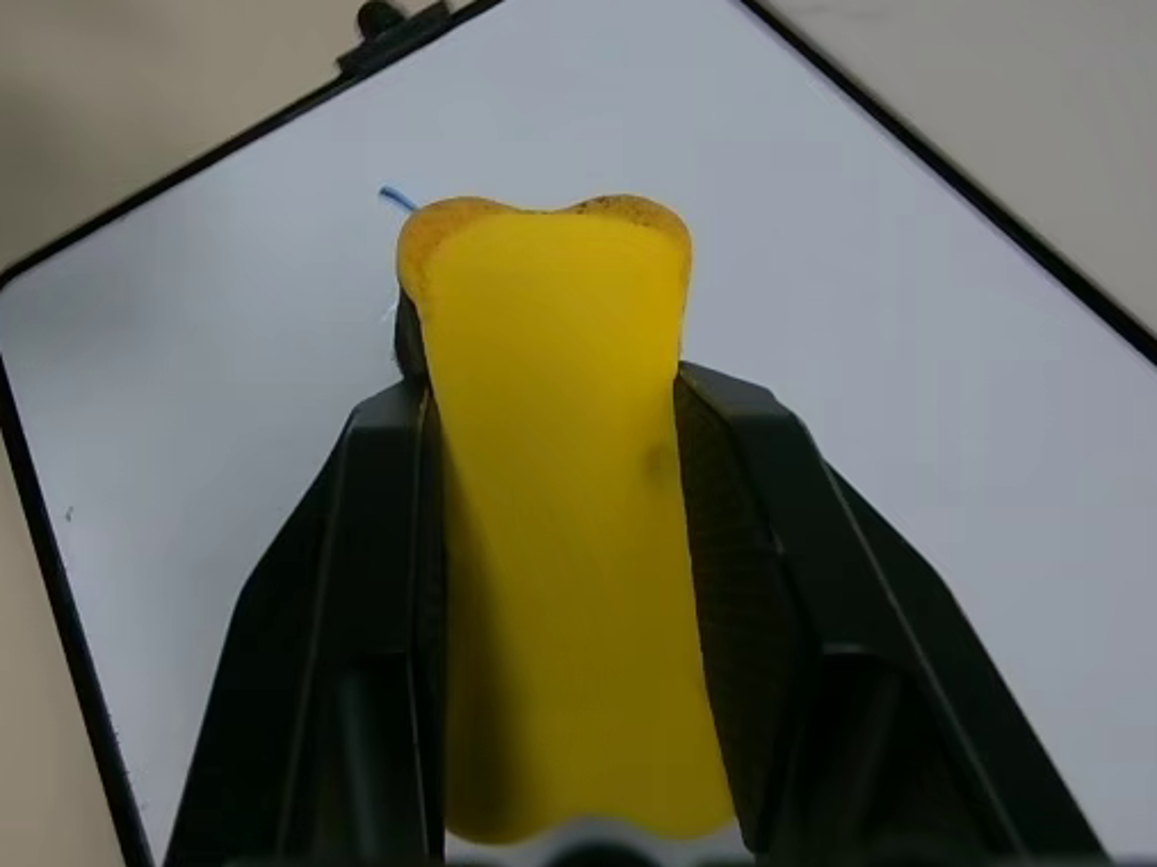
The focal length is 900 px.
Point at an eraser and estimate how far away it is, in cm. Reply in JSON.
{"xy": [548, 530], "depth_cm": 9.1}
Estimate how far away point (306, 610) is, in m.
0.07
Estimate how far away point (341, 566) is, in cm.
6.7
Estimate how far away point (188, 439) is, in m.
0.19
